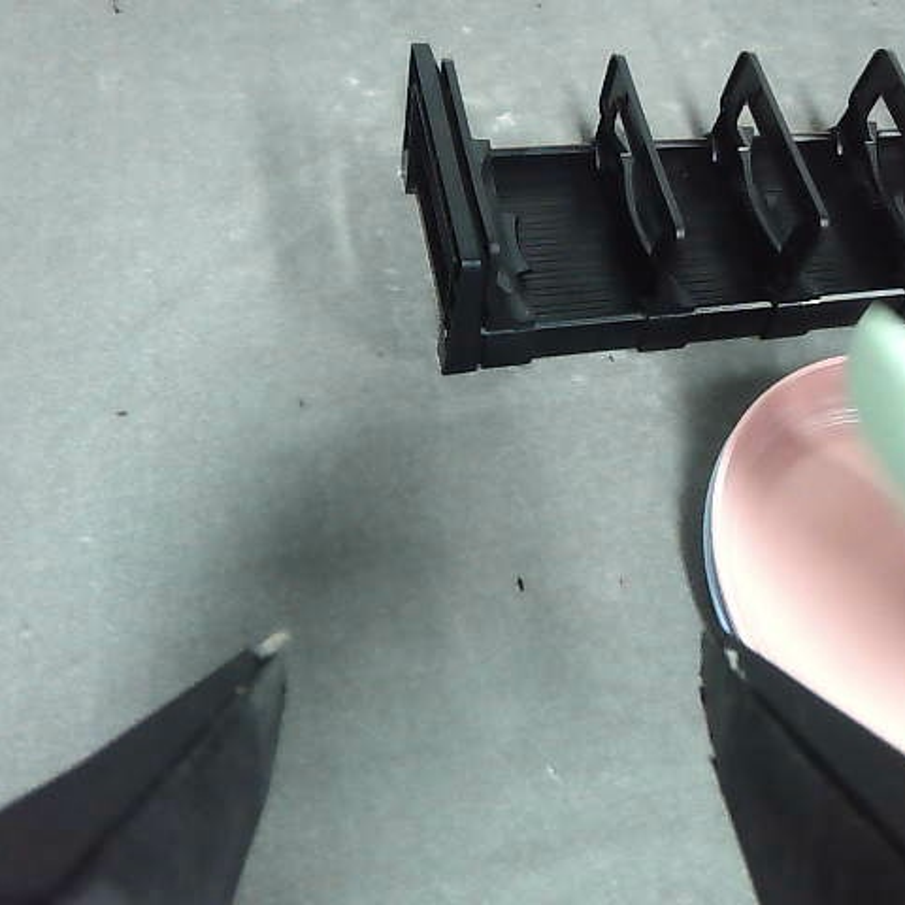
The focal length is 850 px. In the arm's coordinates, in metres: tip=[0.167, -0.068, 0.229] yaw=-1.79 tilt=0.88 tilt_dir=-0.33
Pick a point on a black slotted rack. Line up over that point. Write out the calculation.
Black slotted rack: at (726, 227)
Where the gripper would land: (421, 826)
Offset right in the picture ≈ 0.138 m
Offset up in the picture ≈ 0.268 m
Picture right, in the arm's axes = (cos(yaw), sin(yaw)) = (cos(-1.79), sin(-1.79)) = (-0.217, -0.976)
Picture up, in the arm's axes = (-sin(yaw), cos(yaw)) = (0.976, -0.217)
Move = offset right × picture right + offset up × picture up = 0.138 × (-0.217, -0.976) + 0.268 × (0.976, -0.217) = (0.232, -0.193) m
Goal = tip + move = (0.167, -0.068) + (0.232, -0.193) = (0.399, -0.261) m
Length of the move = √(0.232² + (-0.193)²) = 0.302 m
Lined up already (within 0.02 m)? 0.302 ≥ 0.02, so no
